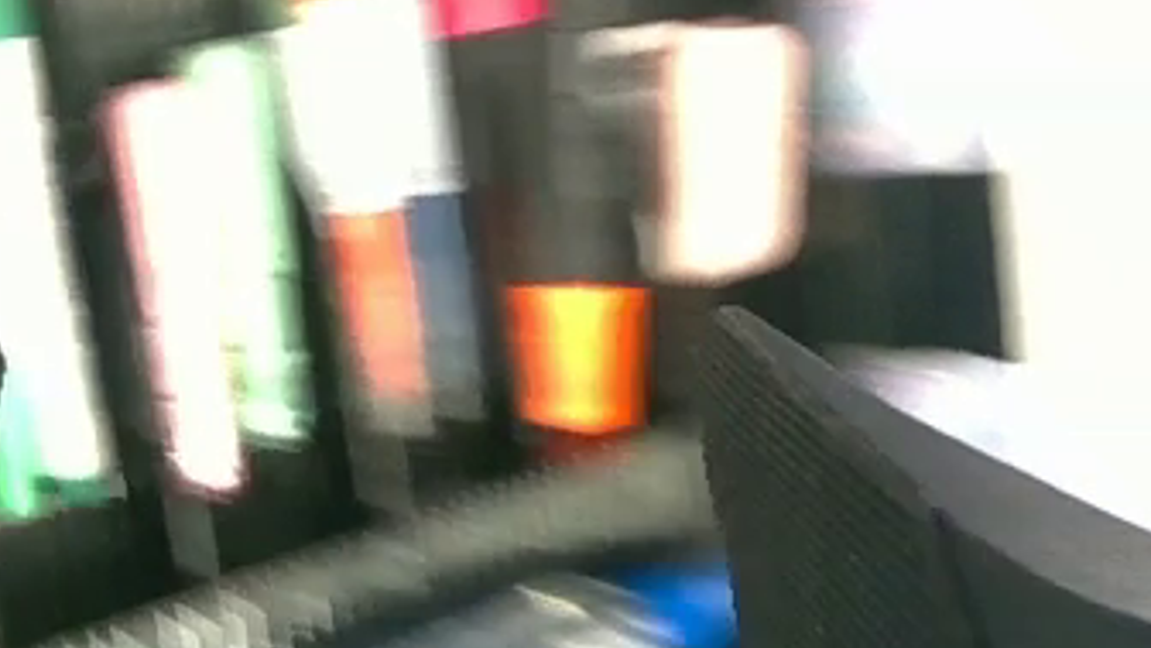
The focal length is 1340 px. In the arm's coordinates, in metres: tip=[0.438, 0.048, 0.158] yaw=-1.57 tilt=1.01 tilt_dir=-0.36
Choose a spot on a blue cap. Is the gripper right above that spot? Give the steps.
Blue cap: at (683, 598)
Spot straight below the gripper: (22, 355)
Gap right in the image ≈ 0.168 m
Gap up in the image ≈ -0.064 m
Image right, in the arm's axes = (cos(yaw), sin(yaw)) = (cos(-1.57), sin(-1.57)) = (0.001, -1.000)
Image up, in the arm's axes = (-sin(yaw), cos(yaw)) = (1.000, 0.001)
Move = gap right × image right + gap up × image up = 0.168 × (0.001, -1.000) + (-0.064) × (1.000, 0.001) = (-0.064, -0.168) m
Goal = tip + move = (0.438, 0.048) + (-0.064, -0.168) = (0.374, -0.120) m
Distance to move = √((-0.064)² + (-0.168)²) = 0.180 m
Lined up (within 0.02 m)? 0.180 ≥ 0.02, so no
